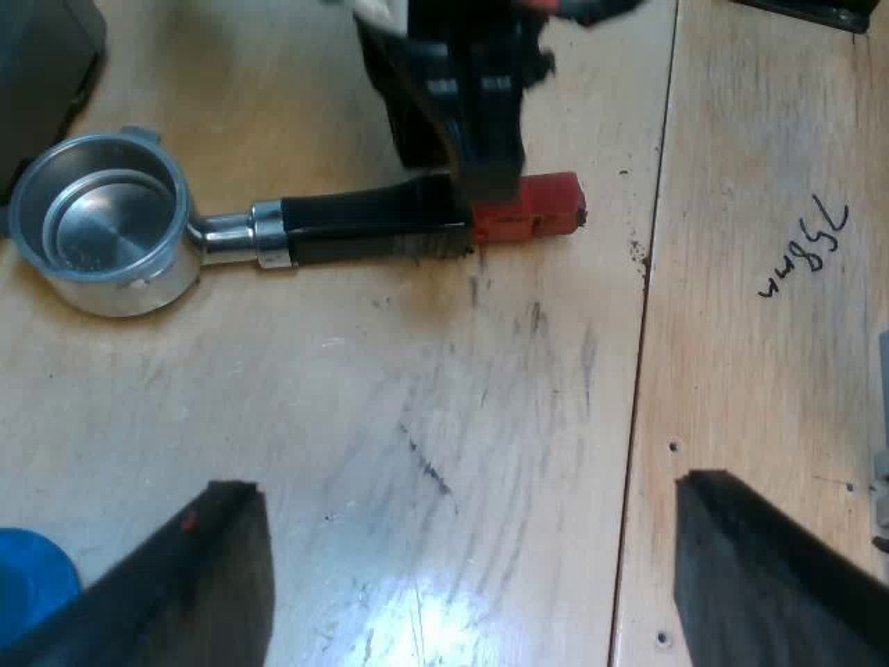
### Do you know how wide the dark handle seen at x=411, y=218 is?
0.025 m.

### What is the maximum extent of the dark handle seen at x=411, y=218?
0.070 m.

### Need depth of the dark handle seen at x=411, y=218 from the camera.
0.323 m.

